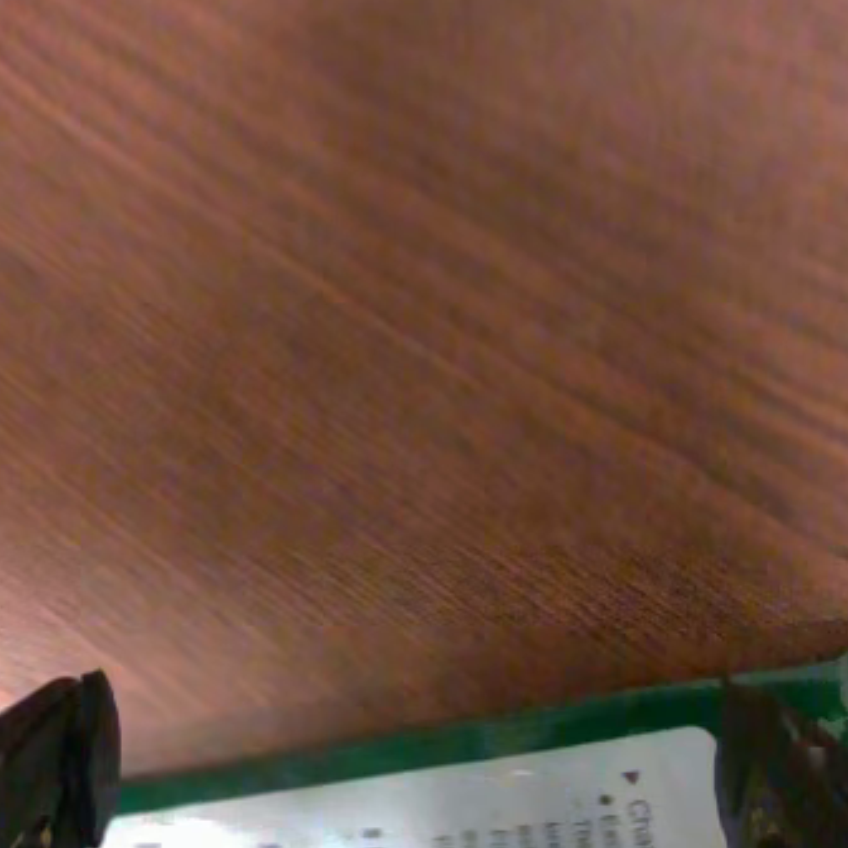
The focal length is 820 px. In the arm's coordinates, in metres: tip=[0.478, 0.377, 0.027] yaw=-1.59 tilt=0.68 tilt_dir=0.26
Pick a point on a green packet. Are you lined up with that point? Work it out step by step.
Green packet: at (551, 798)
Going straight down, the gripper lands at: (439, 706)
Offset right in the image ~ 0.016 m
Offset up in the image ~ -0.012 m
Image right, in the arm's axes = (cos(yaw), sin(yaw)) = (cos(-1.59), sin(-1.59)) = (-0.019, -1.000)
Image up, in the arm's axes = (-sin(yaw), cos(yaw)) = (1.000, -0.019)
Move = offset right * image right + offset up * image up = 0.016 * (-0.019, -1.000) + (-0.012) * (1.000, -0.019) = (-0.012, -0.016) m
Goal = tip + move = (0.478, 0.377) + (-0.012, -0.016) = (0.466, 0.361) m
Length of the move = sqrt((-0.012)**2 + (-0.016)**2) = 0.02000 m
Lined up (within 0.02 m)? 0.02000 >= 0.02, so no
